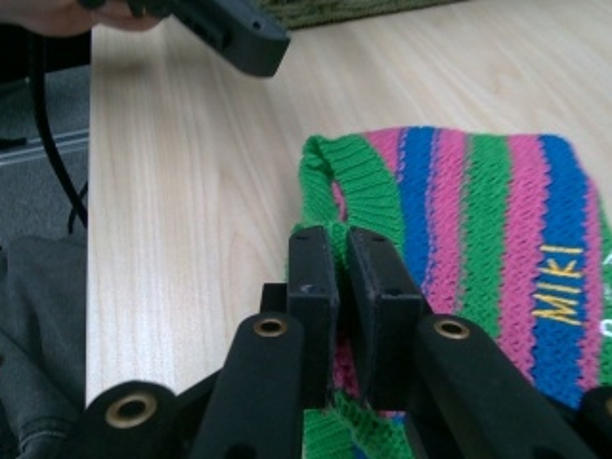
Of the point at [75, 121] and the hem at [349, 182], the camera is closer to the hem at [349, 182].
Of the point at [331, 360] and the point at [444, 240], the camera is farther from the point at [444, 240].
The range from the camera to the point at [559, 35] is 28.4 cm.
Measured in 3D, the distance from the hem at [349, 182] to the point at [280, 253] is 4.4 cm.
Of the point at [280, 253] and the point at [507, 48], the shallower in depth is the point at [280, 253].
From the lens, the point at [507, 232] is about 16.3 cm away.
From the point at [75, 121] to the point at [507, 48] it is 135.0 cm.
